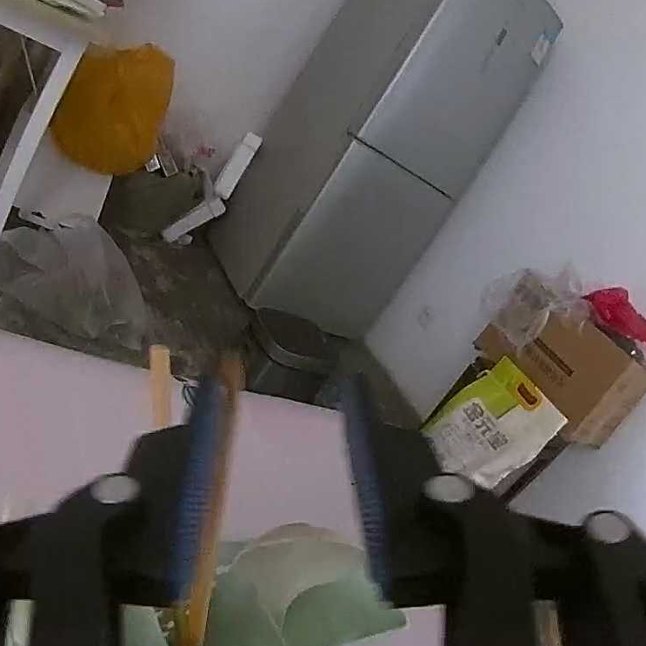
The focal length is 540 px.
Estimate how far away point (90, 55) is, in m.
1.517
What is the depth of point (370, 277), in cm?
213.2
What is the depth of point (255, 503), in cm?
45.4
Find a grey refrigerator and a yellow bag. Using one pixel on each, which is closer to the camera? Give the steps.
Grey refrigerator: pixel (437, 45), depth ≈ 168.5 cm
Yellow bag: pixel (114, 104), depth ≈ 152.2 cm
Comparison: 152.2 < 168.5
Closer to the camera: yellow bag
